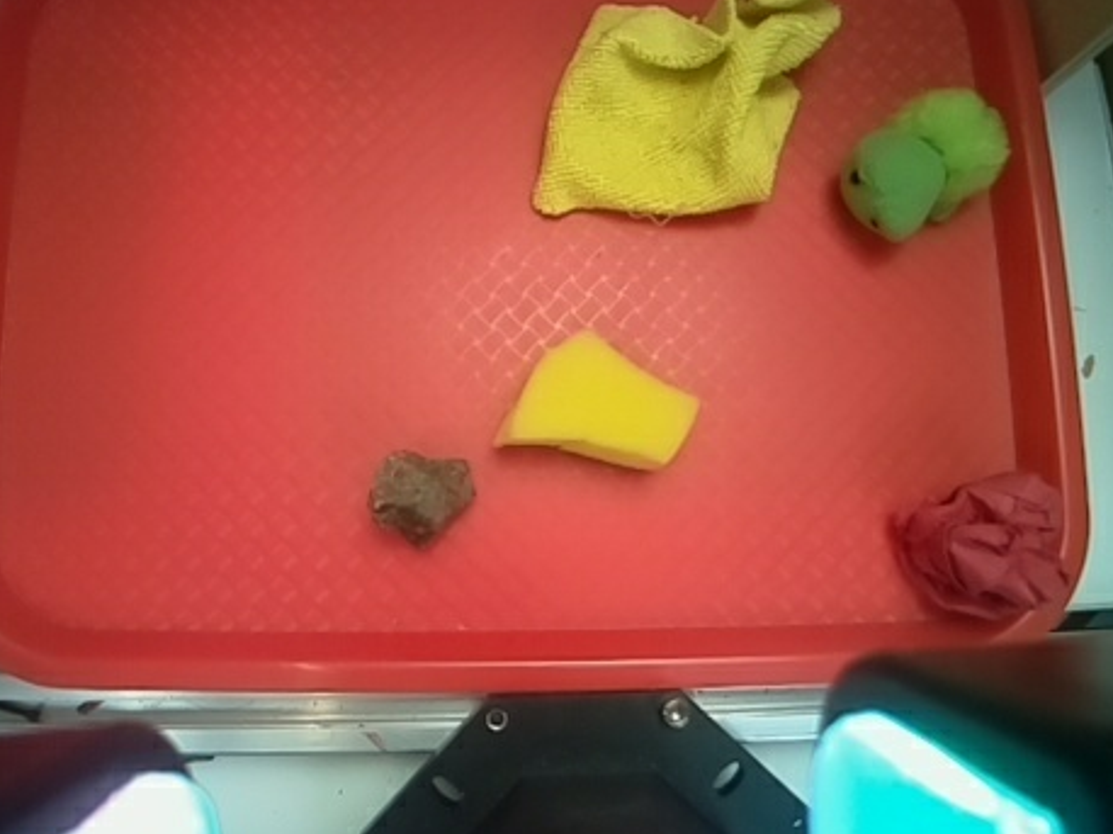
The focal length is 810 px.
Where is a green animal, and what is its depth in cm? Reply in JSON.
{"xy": [927, 164], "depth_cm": 27.2}
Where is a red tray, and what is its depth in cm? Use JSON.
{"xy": [224, 220], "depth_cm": 29.4}
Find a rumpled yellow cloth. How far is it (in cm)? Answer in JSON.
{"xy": [684, 96], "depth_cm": 28.5}
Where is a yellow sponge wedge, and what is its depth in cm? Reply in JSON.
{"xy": [599, 404], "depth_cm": 26.5}
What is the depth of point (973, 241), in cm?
30.3
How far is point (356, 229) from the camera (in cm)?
29.5
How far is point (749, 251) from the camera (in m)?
0.299
